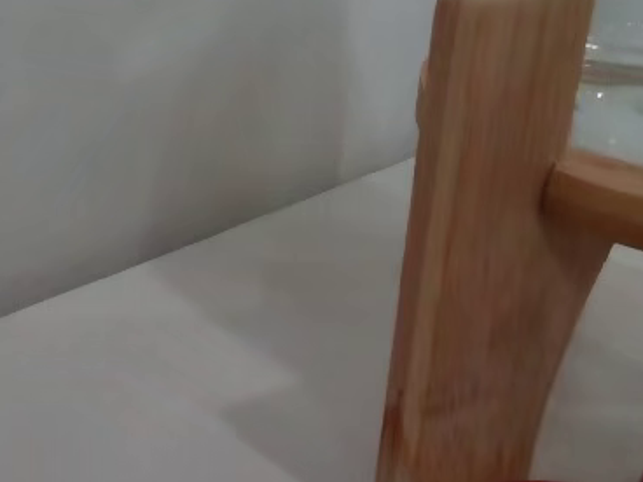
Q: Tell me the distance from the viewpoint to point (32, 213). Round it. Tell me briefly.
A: Maybe 35 cm.
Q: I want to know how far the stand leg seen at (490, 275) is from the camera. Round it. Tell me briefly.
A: I'd say 24 cm.
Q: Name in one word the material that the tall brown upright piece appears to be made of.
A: Wood
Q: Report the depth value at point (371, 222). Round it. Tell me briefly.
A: Its depth is about 43 cm.
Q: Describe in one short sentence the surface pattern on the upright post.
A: It has a fine streaked grain running along its length.
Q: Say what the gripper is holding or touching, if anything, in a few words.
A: Nothing; no gripper is clearly visible
